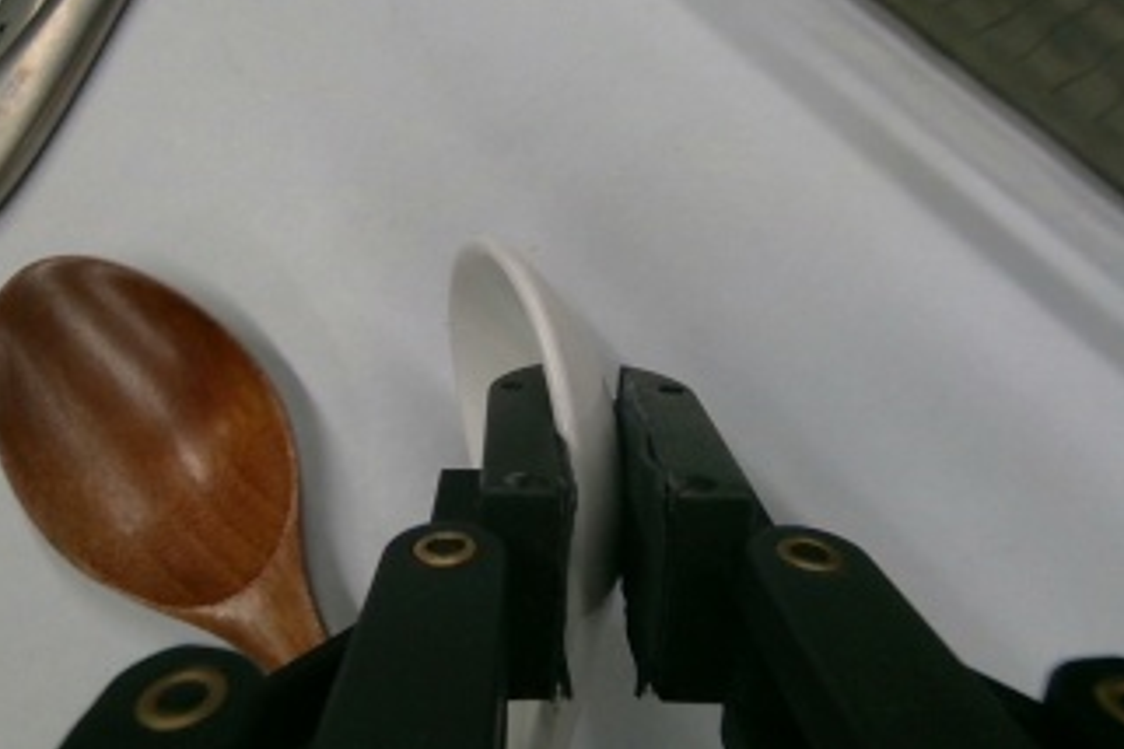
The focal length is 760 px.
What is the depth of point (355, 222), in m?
0.149
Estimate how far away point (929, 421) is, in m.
0.131
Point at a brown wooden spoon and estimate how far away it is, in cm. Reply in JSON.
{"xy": [131, 428], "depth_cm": 12.0}
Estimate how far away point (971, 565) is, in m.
0.121
